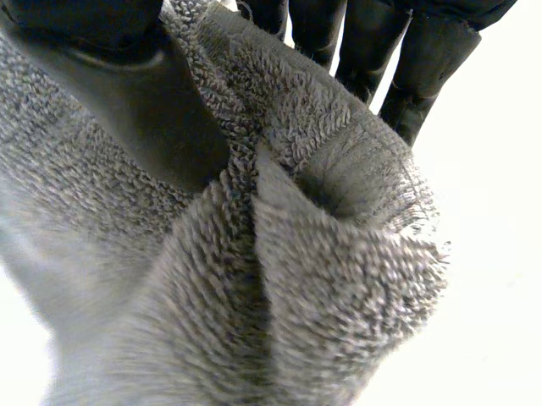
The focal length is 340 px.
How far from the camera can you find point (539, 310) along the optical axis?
49.7 centimetres
